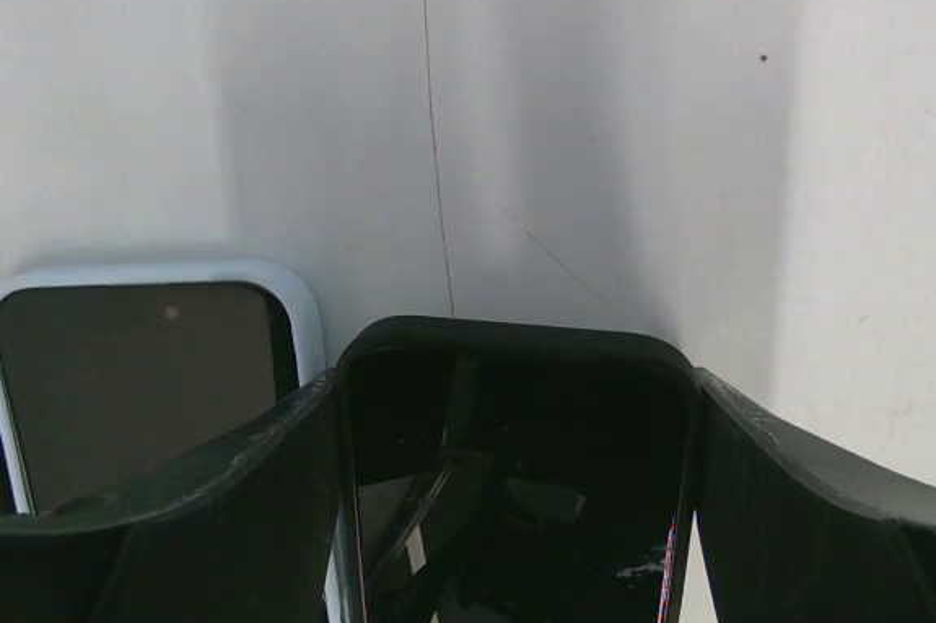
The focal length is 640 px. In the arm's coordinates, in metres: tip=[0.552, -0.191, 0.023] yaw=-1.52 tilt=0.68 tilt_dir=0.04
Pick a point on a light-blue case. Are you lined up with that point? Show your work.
Light-blue case: pixel (147, 387)
Spot straight below the gripper: (518, 370)
Offset right in the image ≈ -0.082 m
Offset up in the image ≈ -0.001 m
Image right, in the arm's axes = (cos(yaw), sin(yaw)) = (cos(-1.52), sin(-1.52)) = (0.051, -0.999)
Image up, in the arm's axes = (-sin(yaw), cos(yaw)) = (0.999, 0.051)
Move = offset right · image right + offset up · image up = -0.082 · (0.051, -0.999) + (-0.001) · (0.999, 0.051) = (-0.005, 0.082) m
Goal = tip + move = (0.552, -0.191) + (-0.005, 0.082) = (0.547, -0.109) m
Distance to move = √((-0.005)² + 0.082²) = 0.082 m
Lined up (within 0.02 m)? 0.082 ≥ 0.02, so no
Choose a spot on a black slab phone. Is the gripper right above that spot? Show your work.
Black slab phone: pixel (521, 518)
Spot straight below the gripper: (518, 370)
Offset right in the image ≈ 0.001 m
Offset up in the image ≈ -0.028 m
Image right, in the arm's axes = (cos(yaw), sin(yaw)) = (cos(-1.52), sin(-1.52)) = (0.051, -0.999)
Image up, in the arm's axes = (-sin(yaw), cos(yaw)) = (0.999, 0.051)
Move = offset right · image right + offset up · image up = 0.001 · (0.051, -0.999) + (-0.028) · (0.999, 0.051) = (-0.028, -0.002) m
Goal = tip + move = (0.552, -0.191) + (-0.028, -0.002) = (0.524, -0.193) m
Distance to move = √((-0.028)² + (-0.002)²) = 0.028 m
Lined up (within 0.02 m)? 0.028 ≥ 0.02, so no
